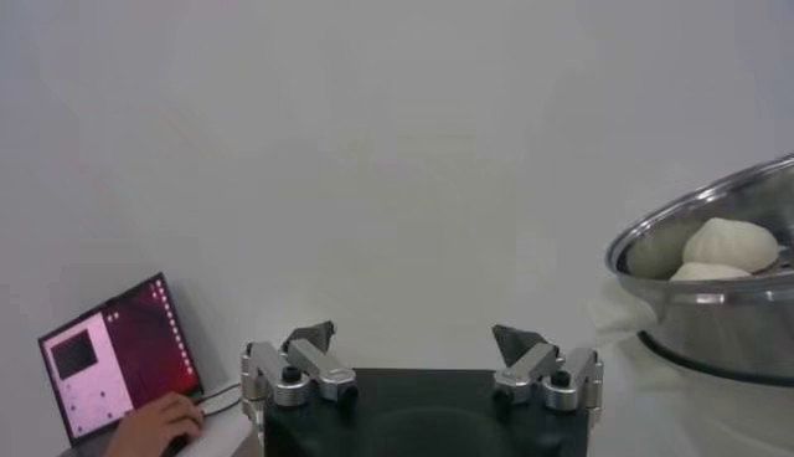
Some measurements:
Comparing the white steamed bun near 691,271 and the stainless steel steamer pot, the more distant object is the white steamed bun.
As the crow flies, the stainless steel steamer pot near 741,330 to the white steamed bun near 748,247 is 19.1 centimeters.
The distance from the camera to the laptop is 80.9 centimeters.
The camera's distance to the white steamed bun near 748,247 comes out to 39.6 centimeters.
